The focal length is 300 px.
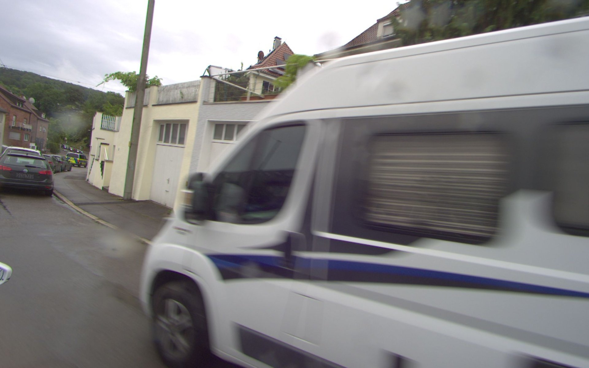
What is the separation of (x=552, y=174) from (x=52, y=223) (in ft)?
30.1

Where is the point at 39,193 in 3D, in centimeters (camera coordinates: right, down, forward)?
(-1017, 7, 1202)

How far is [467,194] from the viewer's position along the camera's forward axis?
1.64 meters

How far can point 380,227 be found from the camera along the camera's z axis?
1.69 metres

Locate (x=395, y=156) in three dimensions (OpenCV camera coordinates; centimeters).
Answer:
(62, -21, 186)

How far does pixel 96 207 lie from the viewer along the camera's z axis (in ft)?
33.4

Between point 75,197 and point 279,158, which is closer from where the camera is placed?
point 279,158

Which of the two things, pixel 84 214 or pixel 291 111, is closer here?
pixel 291 111

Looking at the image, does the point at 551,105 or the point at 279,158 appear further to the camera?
the point at 279,158

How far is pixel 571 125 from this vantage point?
127 centimetres

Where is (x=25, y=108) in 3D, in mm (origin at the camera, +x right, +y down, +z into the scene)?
(-54315, -16167, 60913)

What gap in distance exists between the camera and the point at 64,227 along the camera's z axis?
7.06 m

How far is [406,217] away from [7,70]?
3791cm

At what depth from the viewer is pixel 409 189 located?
1.69 m

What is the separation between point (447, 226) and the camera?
1.56 meters

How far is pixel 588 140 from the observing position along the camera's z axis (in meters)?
1.36

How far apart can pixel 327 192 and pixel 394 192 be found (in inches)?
15.0

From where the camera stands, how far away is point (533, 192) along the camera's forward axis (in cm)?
121

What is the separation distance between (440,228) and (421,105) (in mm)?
591

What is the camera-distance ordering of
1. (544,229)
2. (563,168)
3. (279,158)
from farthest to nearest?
1. (279,158)
2. (563,168)
3. (544,229)

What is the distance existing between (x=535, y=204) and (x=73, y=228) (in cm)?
854

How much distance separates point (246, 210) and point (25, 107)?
87984 millimetres

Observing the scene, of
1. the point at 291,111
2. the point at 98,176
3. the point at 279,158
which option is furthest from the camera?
the point at 98,176
